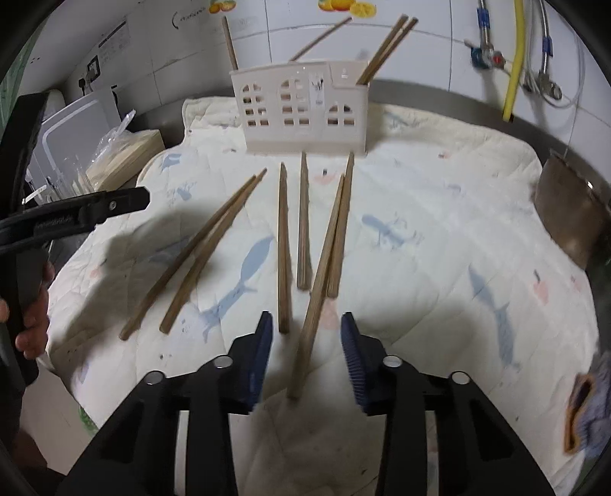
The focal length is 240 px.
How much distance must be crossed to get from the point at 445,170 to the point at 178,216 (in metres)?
0.366

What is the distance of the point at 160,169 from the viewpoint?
0.350 meters

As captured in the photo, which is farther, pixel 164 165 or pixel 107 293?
pixel 164 165

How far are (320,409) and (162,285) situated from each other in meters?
0.160

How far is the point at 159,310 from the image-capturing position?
0.527 ft

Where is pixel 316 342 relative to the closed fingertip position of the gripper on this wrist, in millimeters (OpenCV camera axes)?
(6, 15, 10)

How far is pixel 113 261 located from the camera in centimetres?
20.5

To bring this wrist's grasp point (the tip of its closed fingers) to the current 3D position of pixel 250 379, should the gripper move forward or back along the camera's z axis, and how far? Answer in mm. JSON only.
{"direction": "back", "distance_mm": 58}

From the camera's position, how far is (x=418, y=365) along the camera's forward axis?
0.395ft

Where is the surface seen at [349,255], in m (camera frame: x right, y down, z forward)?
(0.035, -0.003, 0.185)

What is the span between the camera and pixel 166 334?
0.146m

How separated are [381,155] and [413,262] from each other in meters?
0.212

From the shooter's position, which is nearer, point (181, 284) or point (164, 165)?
point (181, 284)

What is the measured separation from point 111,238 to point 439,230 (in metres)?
0.390

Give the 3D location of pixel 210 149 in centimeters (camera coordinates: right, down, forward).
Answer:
(-17.6, -20.4, 37.7)

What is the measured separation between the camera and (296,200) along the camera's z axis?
0.796ft

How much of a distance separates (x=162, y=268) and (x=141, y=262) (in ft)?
0.116

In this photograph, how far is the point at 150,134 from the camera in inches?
16.47

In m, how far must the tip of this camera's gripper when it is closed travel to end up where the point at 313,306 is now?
0.025

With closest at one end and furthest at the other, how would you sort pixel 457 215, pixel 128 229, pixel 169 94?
pixel 457 215, pixel 128 229, pixel 169 94

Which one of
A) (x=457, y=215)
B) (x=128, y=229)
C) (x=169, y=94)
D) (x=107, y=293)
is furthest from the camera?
(x=169, y=94)

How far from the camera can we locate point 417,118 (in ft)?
1.034

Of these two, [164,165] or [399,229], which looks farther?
[164,165]

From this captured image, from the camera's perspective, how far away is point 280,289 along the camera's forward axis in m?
0.165

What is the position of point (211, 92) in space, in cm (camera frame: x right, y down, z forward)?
(-19.7, -35.2, 37.3)

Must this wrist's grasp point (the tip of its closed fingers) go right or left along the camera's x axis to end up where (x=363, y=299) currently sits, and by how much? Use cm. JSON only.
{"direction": "right", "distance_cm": 3.9}

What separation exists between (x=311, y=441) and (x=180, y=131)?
0.631 metres
